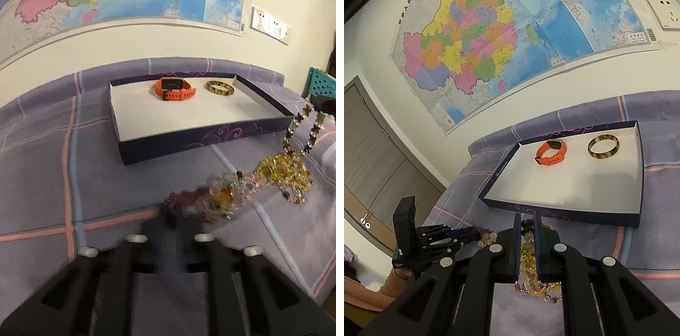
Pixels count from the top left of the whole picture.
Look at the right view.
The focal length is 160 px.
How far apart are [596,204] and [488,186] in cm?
23.2

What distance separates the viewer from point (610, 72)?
0.247m

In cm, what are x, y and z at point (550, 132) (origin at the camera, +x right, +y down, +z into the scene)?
(10.7, -10.1, 43.1)

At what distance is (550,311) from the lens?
11.7 cm

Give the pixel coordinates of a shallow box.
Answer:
(639, 181)

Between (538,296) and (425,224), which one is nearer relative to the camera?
(538,296)

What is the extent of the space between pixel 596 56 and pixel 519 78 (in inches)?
8.32

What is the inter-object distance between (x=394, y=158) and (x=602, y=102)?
5.136 ft

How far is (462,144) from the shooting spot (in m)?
0.801

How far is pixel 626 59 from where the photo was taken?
20.4 centimetres

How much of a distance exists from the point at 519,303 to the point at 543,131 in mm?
413

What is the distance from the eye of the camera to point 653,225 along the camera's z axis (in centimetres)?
11.5

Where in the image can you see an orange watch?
(552, 152)

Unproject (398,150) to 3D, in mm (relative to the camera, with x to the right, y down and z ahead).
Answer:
(-1063, -178, 1198)

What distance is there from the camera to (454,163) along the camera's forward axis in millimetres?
1050

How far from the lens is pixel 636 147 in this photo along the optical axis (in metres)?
0.203

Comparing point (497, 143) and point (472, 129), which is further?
point (472, 129)

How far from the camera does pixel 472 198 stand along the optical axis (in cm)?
40.7

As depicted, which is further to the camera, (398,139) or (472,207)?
(398,139)

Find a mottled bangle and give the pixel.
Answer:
[603,147]
